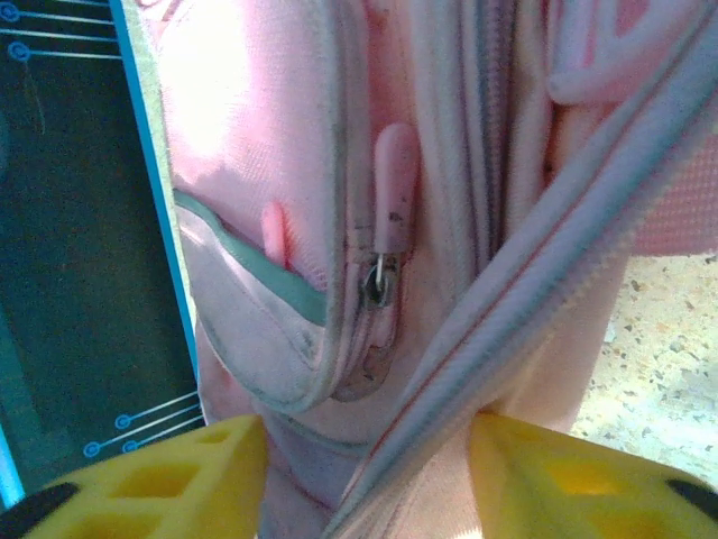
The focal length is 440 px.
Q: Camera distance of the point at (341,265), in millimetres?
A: ~113 millimetres.
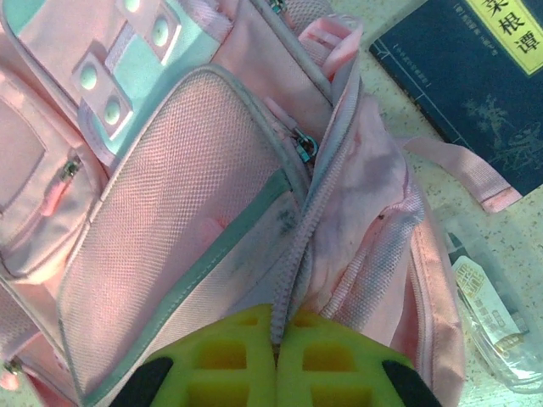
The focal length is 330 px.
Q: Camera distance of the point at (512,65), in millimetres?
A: ~280 millimetres.
